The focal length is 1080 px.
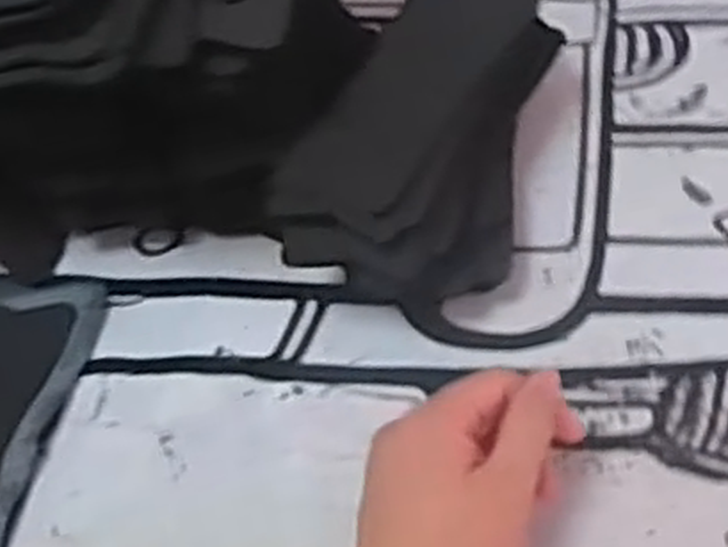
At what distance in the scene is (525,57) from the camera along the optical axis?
0.65 m

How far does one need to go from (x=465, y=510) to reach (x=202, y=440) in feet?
0.57

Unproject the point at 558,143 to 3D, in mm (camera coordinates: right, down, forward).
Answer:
(126, -84, 693)

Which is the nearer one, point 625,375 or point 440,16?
point 625,375

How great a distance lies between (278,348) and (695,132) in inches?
11.82

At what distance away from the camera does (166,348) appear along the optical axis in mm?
628

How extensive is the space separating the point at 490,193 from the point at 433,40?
0.09 m

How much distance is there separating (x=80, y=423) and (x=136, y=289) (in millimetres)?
95

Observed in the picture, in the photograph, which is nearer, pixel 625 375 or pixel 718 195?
pixel 625 375

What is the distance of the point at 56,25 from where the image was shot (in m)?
0.52

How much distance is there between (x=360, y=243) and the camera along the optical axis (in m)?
0.55

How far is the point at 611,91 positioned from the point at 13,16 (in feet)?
1.25

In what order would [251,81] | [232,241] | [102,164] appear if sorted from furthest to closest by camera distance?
[232,241] → [102,164] → [251,81]

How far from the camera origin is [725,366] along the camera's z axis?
1.822ft

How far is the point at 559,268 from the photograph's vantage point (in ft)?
2.04

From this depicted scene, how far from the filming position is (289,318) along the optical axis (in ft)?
2.06

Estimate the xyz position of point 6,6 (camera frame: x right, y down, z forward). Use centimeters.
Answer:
(-16.1, -12.2, 52.3)

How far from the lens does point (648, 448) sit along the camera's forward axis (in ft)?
1.74

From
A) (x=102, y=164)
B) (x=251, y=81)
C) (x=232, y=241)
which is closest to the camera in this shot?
(x=251, y=81)

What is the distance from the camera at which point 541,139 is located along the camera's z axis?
0.70 metres

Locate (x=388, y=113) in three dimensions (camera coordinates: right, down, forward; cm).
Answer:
(1.4, -8.5, 58.4)

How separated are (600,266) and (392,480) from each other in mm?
213

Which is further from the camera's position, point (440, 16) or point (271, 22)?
point (440, 16)
